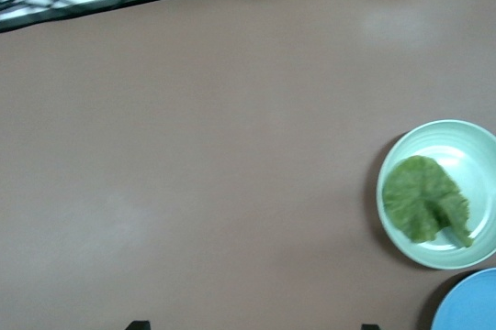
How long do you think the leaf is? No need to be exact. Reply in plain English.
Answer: The object referred to as the leaf is roughly 14cm long.
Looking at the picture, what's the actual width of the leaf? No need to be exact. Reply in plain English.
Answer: The real width of the leaf is roughly 10cm.
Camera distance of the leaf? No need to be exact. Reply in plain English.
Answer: Looking through the camera, the leaf is about 48cm away.
